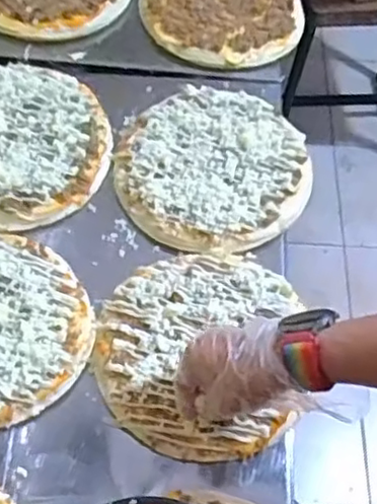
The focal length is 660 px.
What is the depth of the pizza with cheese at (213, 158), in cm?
70.7
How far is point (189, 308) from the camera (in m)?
0.612
